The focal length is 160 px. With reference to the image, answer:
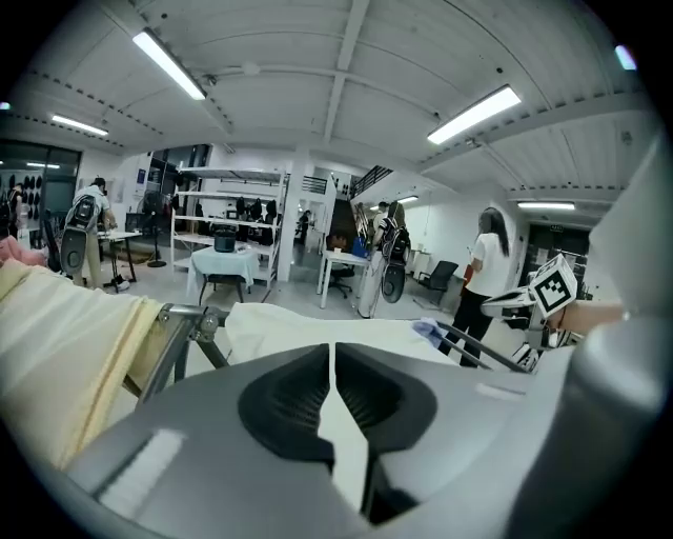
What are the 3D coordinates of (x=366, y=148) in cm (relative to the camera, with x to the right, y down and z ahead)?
(67.0, -225.3, 262.8)

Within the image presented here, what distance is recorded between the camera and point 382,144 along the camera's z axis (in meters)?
2.47

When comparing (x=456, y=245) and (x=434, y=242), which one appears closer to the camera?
(x=456, y=245)

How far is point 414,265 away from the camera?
13.567 ft

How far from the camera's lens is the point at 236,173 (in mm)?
2195

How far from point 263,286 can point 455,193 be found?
475.7cm

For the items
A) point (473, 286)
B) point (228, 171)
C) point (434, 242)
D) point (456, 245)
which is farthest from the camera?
point (434, 242)

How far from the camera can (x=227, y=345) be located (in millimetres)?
1138

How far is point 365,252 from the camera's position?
240.4 centimetres

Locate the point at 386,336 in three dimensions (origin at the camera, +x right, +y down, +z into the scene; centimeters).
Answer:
(11.5, 15.1, 30.8)

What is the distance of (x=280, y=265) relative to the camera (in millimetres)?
2936

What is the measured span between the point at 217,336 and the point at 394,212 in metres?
2.28

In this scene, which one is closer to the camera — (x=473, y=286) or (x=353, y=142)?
(x=473, y=286)

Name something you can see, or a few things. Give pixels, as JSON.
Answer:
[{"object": "white cloth", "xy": [305, 321]}]

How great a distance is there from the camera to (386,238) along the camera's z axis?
174.8 cm

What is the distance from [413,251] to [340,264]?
2553 mm

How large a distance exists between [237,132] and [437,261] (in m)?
5.37

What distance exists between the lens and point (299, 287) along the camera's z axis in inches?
109.26
